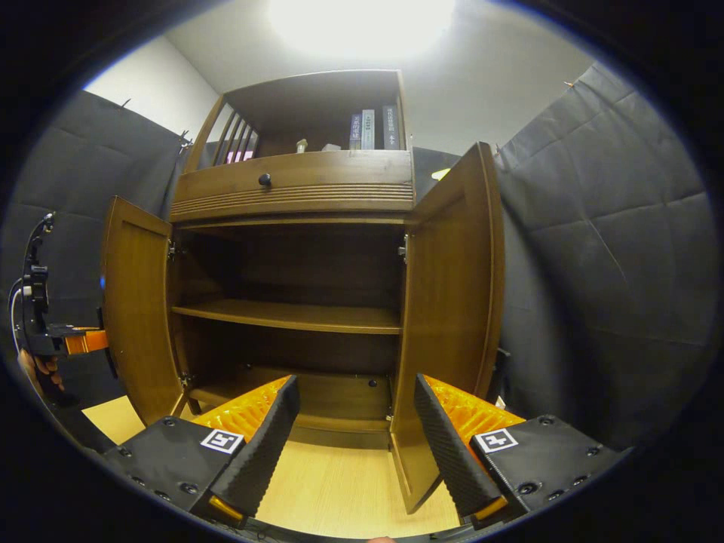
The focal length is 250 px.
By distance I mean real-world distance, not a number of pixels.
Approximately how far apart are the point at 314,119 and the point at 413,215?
0.684m

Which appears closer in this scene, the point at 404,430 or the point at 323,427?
the point at 404,430

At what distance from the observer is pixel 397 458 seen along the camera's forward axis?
1.019 feet

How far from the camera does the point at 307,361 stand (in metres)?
0.787

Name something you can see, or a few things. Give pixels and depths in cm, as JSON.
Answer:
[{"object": "cabinet", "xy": [296, 188], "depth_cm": 41.9}]

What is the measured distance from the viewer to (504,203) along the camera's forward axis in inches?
40.46

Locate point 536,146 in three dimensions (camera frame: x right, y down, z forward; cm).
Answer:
(72.9, -59.6, 67.8)

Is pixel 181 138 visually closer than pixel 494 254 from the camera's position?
No

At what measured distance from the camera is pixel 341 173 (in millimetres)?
419

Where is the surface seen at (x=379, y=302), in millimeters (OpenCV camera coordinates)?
(56, 110, 758)

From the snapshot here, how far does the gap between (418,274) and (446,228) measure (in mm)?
130

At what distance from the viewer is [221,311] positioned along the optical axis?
0.454 meters

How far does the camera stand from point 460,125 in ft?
3.719

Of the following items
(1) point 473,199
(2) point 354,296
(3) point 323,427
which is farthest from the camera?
(2) point 354,296

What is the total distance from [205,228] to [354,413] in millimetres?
597

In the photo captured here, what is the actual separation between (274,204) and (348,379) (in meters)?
0.628

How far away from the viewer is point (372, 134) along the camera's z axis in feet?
1.839

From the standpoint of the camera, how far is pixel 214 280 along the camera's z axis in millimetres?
622
